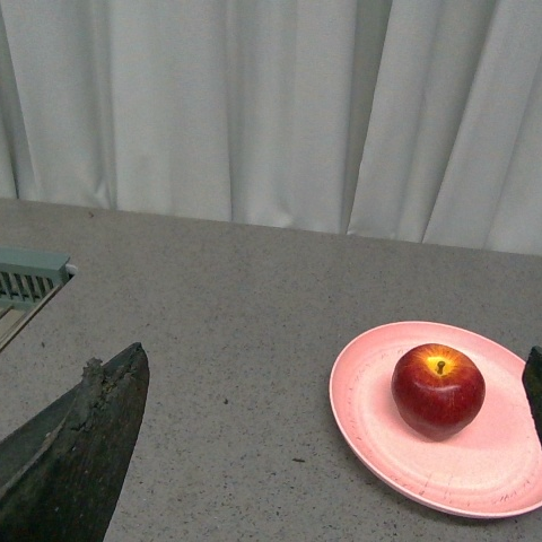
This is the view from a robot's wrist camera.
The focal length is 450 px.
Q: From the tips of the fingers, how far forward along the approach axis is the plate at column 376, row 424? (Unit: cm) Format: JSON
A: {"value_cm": 22.5}
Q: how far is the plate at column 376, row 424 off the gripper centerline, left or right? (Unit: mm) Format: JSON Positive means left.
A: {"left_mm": -72}
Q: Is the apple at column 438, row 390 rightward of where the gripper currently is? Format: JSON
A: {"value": true}
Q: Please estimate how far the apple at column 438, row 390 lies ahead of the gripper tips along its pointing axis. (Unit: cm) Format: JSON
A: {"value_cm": 20.6}
